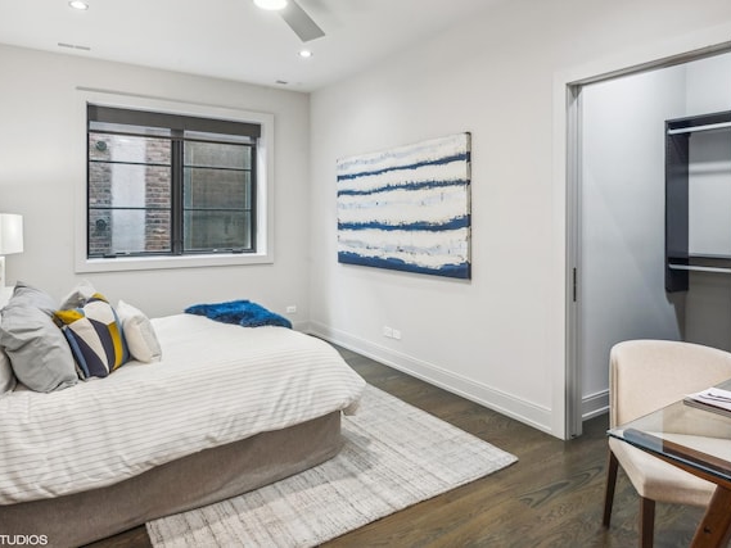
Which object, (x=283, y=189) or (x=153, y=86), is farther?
(x=283, y=189)

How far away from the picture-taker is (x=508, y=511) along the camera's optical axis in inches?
88.2

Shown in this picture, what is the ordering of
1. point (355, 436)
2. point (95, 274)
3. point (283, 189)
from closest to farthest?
point (355, 436)
point (95, 274)
point (283, 189)

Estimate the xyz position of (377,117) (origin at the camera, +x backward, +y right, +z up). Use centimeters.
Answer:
(-446, 10, 142)

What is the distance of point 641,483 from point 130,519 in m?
2.01

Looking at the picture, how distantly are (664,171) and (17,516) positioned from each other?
14.1 ft

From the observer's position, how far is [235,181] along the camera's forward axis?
5321mm

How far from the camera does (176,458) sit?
208 cm

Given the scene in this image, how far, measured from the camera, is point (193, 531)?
2.06 m

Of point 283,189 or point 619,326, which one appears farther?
point 283,189

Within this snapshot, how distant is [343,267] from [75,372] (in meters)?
3.18

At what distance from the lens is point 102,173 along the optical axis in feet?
15.0

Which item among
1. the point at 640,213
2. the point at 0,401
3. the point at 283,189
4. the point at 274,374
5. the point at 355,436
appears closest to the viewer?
the point at 0,401

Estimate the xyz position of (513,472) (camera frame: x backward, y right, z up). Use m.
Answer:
(-2.57, 0.77, -1.03)

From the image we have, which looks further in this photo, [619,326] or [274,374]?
[619,326]

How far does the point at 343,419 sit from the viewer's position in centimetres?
325

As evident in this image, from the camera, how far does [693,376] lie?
2045 millimetres

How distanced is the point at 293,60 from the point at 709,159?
345 cm

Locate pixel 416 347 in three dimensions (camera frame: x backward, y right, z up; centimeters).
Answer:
(-413, 43, -61)

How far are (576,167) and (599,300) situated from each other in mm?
950

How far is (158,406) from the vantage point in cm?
207

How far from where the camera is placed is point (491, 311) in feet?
11.3

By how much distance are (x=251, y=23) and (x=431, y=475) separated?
3239 mm
